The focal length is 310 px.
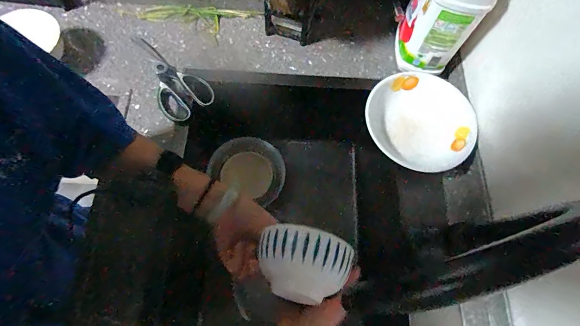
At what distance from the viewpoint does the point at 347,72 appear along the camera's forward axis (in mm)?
583

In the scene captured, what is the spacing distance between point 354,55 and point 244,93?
22.3cm

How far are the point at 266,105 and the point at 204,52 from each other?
0.163 meters

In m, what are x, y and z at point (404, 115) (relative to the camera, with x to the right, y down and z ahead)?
(0.198, -0.081, 0.540)

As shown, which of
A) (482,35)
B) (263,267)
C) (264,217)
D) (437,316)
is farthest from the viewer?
(482,35)

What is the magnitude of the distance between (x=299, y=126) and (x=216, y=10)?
28.6cm

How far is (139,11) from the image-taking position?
607 millimetres

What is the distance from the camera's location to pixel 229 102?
54.5 cm

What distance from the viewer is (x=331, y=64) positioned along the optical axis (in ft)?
1.926

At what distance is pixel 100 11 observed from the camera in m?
0.602

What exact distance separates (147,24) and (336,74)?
375 millimetres

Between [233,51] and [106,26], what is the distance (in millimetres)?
248

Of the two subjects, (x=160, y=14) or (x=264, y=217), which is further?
(x=160, y=14)

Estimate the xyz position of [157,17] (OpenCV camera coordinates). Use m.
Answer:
(-0.257, -0.281, 0.604)

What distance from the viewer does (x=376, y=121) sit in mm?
508

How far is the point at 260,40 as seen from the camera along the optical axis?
599 mm

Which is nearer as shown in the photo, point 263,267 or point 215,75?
point 263,267

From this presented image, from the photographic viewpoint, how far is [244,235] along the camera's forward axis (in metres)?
0.404

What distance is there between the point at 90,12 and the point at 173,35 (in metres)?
0.171

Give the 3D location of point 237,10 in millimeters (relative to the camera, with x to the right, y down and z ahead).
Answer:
(-102, -297, 607)

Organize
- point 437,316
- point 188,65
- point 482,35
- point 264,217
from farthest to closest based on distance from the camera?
point 188,65, point 482,35, point 437,316, point 264,217

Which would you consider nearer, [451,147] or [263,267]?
[263,267]

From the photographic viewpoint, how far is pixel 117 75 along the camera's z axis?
1.840 ft
